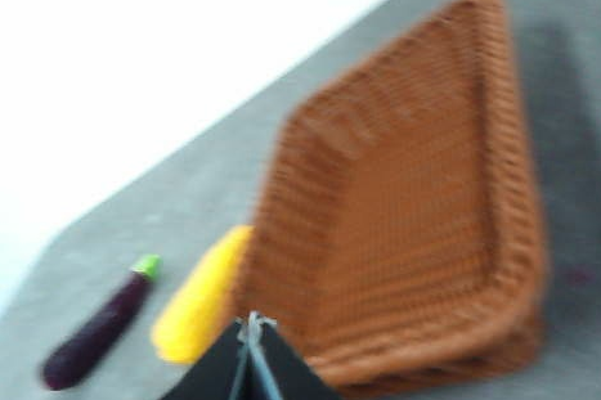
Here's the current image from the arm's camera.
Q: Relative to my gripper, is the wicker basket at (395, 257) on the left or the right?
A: Right
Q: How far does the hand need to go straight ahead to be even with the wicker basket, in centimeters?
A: About 21.7 cm
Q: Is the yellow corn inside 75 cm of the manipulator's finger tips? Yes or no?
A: Yes
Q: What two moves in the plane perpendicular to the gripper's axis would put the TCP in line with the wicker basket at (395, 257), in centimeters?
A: 8.9 cm to the right; 8.2 cm down
